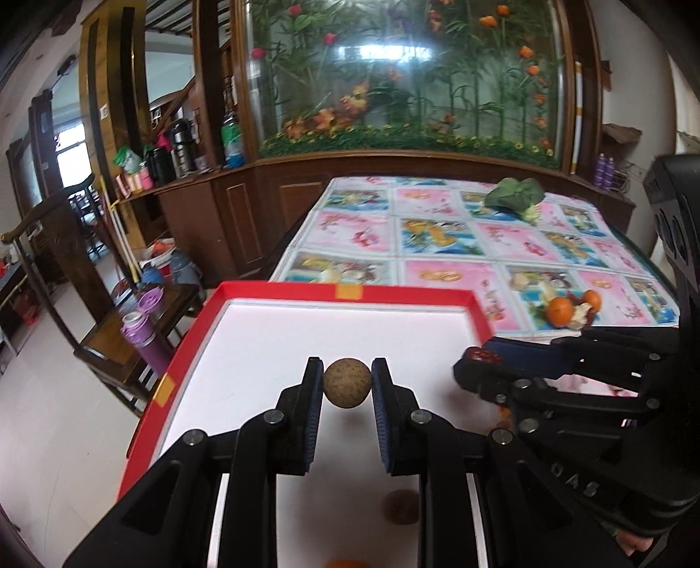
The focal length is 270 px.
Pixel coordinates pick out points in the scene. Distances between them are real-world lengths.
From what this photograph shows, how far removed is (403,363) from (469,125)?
1.411m

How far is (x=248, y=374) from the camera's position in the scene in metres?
0.204

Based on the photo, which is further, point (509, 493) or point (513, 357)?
point (513, 357)

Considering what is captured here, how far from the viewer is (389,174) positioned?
121.7 cm

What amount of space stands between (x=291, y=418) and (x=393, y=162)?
1.310 meters

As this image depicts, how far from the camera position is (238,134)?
1.127m

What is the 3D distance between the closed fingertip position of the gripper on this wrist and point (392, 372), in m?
0.089

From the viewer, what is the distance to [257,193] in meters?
1.359

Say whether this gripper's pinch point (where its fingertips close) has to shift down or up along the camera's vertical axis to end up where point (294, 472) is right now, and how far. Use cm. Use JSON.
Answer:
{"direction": "down", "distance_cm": 1.7}

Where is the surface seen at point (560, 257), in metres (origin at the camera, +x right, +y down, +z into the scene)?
(0.356, -0.063, 0.345)

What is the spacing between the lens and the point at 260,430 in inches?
2.77

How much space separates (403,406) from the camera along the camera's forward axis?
0.285 feet

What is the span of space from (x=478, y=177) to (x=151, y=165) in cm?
176.8

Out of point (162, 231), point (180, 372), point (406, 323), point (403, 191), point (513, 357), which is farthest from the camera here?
point (162, 231)

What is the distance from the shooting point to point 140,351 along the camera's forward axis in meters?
0.397

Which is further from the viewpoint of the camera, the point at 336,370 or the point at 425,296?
the point at 425,296

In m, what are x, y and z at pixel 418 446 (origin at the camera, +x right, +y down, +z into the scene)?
(0.021, 0.045, 0.070)

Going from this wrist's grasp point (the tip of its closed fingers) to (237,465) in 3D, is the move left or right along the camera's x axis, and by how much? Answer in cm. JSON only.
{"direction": "left", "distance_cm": 2.8}

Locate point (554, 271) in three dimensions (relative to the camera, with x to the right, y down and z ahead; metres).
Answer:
(0.308, -0.035, 0.314)

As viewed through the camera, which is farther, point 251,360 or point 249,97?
point 249,97

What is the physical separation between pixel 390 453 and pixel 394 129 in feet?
4.692

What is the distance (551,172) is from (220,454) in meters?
1.683

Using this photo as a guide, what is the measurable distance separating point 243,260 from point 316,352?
144.2 centimetres

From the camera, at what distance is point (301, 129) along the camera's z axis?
117.9 centimetres

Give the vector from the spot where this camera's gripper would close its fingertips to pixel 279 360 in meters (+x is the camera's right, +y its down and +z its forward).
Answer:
(-0.057, 0.020, 0.086)

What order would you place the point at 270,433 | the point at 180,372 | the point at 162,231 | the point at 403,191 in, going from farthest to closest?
1. the point at 162,231
2. the point at 403,191
3. the point at 180,372
4. the point at 270,433

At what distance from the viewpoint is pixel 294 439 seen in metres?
0.072
